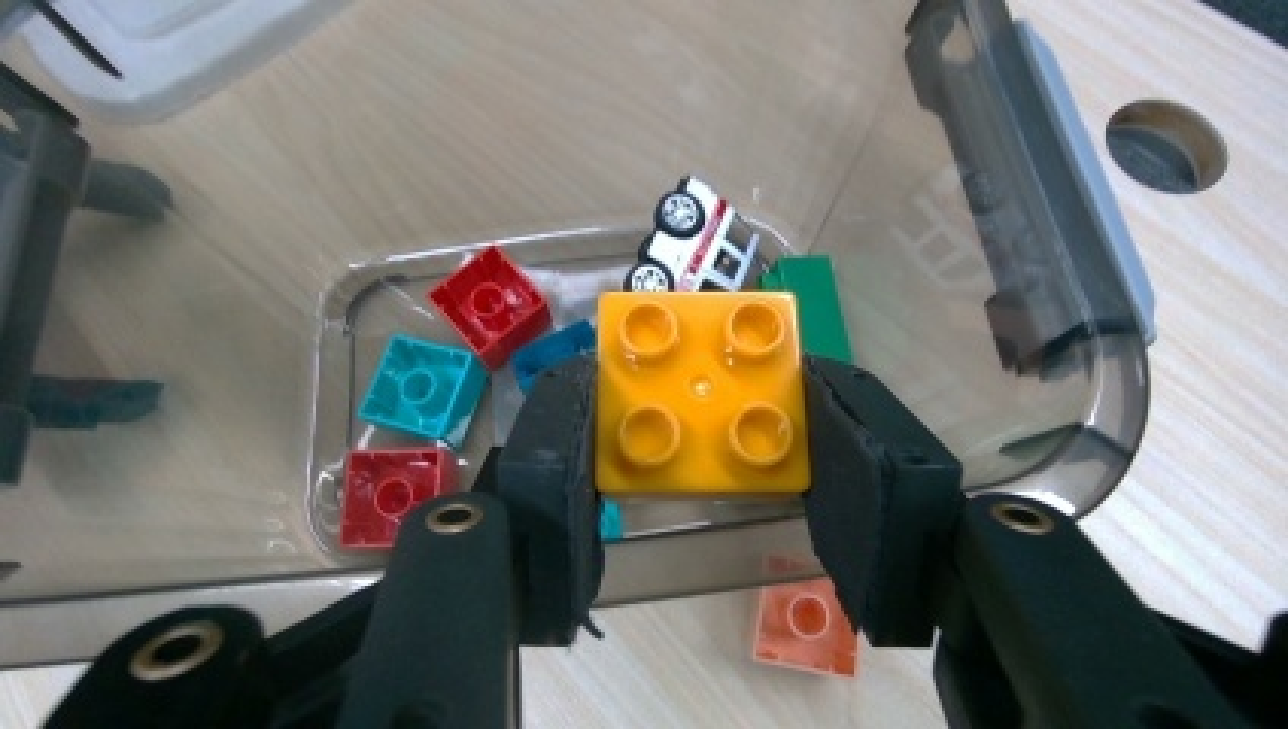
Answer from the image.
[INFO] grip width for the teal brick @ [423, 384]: 3.7 cm.
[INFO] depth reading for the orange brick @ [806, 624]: 20.4 cm.
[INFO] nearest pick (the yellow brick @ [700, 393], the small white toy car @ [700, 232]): The yellow brick.
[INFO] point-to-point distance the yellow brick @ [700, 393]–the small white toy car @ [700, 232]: 14.0 cm.
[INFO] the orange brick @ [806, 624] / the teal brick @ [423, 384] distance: 15.0 cm.
